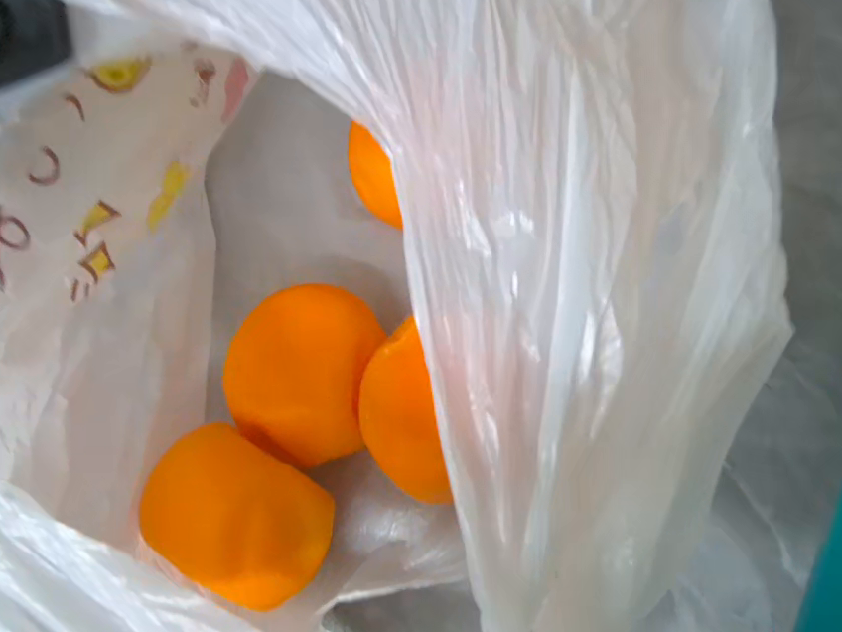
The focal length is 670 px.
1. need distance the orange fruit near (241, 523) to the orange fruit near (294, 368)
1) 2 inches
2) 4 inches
1) 2 inches
